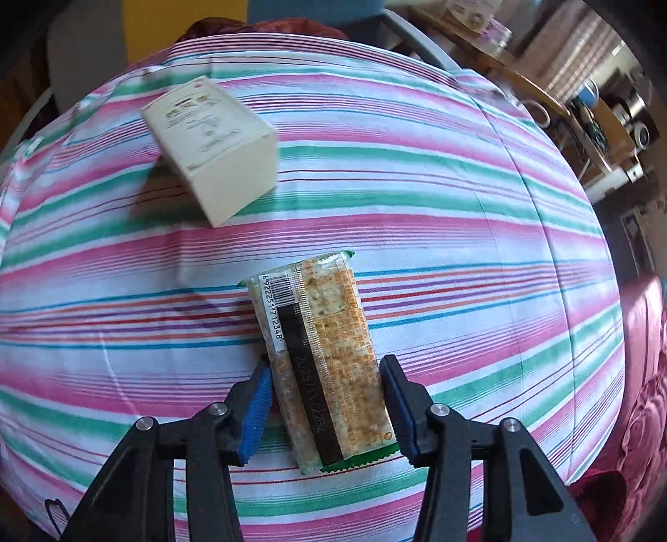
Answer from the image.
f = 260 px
[request] I'm wondering how far the spot at pixel (511, 370) is from the spot at pixel (274, 295).
Options: 0.249 meters | 0.171 meters
[reply] 0.171 meters
[request] Camera distance of the spot at pixel (509, 174)?
Options: 0.410 meters | 0.206 meters | 0.814 meters
[reply] 0.206 meters
[request] How much distance separates the camera from the spot at pixel (151, 122)?
Options: 0.102 meters | 0.065 meters
[reply] 0.102 meters
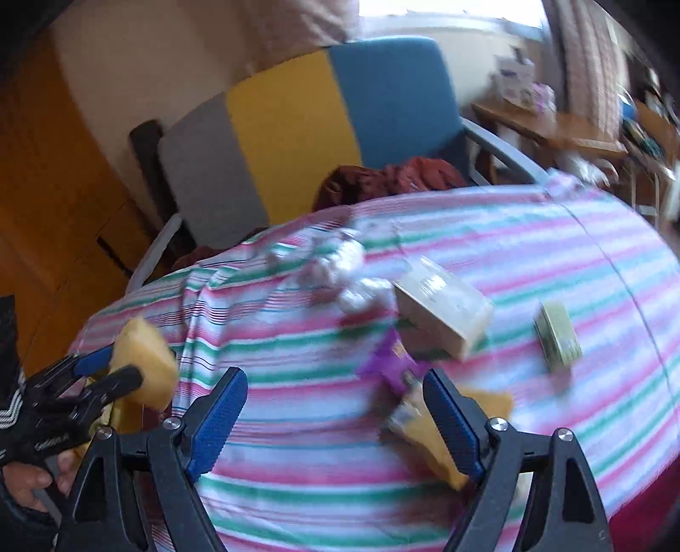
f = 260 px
[request] I'm wondering how far the spot at pixel (328, 459) is from the spot at pixel (277, 360).
Options: 0.063 meters | 0.133 meters | 0.284 meters
[reply] 0.133 meters
[request] Camera distance of the spot at pixel (140, 370)?
Options: 0.079 meters | 0.150 meters | 0.542 meters | 0.285 meters
[reply] 0.150 meters
[request] How much distance separates the camera from the spot at pixel (143, 122)?
Options: 0.492 meters | 0.751 meters
[reply] 0.751 meters
